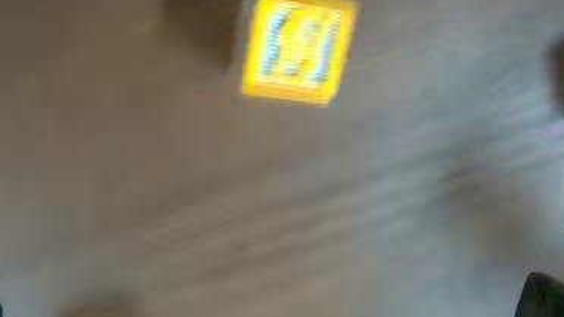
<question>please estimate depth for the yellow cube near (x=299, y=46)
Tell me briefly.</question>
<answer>Depth: 0.153 metres.</answer>
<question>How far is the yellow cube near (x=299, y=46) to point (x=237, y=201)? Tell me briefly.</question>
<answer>My estimate is 0.074 metres.</answer>
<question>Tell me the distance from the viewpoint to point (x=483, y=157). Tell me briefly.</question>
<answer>It's about 0.218 metres away.</answer>
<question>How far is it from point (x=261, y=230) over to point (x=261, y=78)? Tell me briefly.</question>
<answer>My estimate is 0.076 metres.</answer>
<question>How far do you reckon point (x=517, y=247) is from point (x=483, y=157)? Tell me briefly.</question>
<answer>That's roughly 0.052 metres.</answer>
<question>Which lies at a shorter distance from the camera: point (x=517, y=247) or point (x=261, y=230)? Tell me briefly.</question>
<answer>I'd say point (x=261, y=230).</answer>
